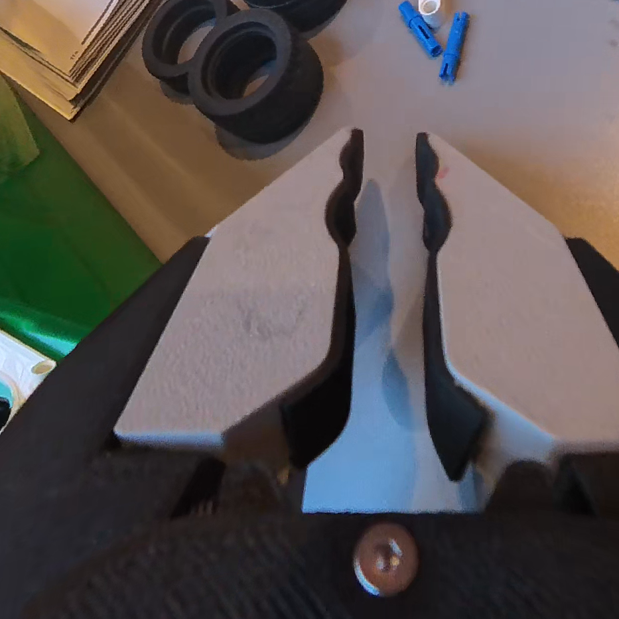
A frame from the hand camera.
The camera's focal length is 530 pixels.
Operator: Does the camera see the point at x=89, y=596 from a shorter distance than the point at x=420, y=44? Write 1 for yes and 0 for no.
Robot: 1
Operator: Is it the case that the point at x=307, y=317 lies farther from the camera than the point at x=103, y=209? Write 1 for yes and 0 for no.
Robot: 0
Operator: How much distance separates the camera from the point at x=306, y=270? Measure in cm. Leave out the unit.
Robot: 9.0
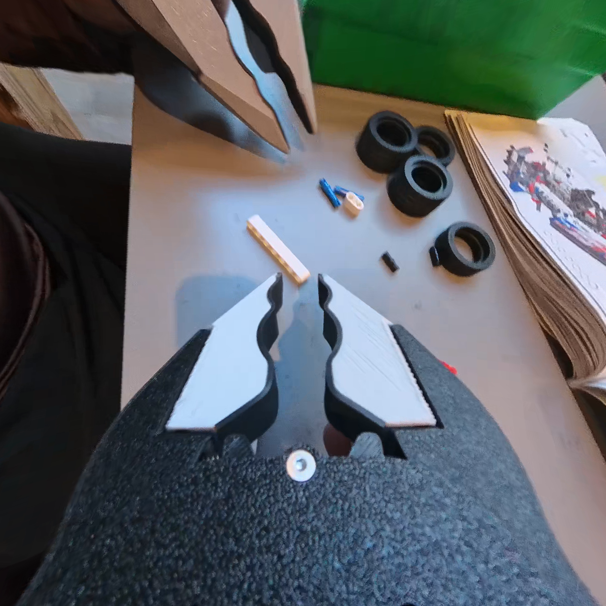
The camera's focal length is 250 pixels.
Operator: Does the camera see the point at x=542, y=503 from a shorter distance than the point at x=427, y=133? Write 1 for yes and 0 for no.
Robot: 1
Operator: Is it the case that the point at x=223, y=34 lies farther from the camera than the point at x=451, y=248? Write 1 for yes and 0 for no.
Robot: 0
Operator: How much distance separates the camera from the point at x=584, y=30? Measure in cm. Leave out the unit.
Robot: 20.0
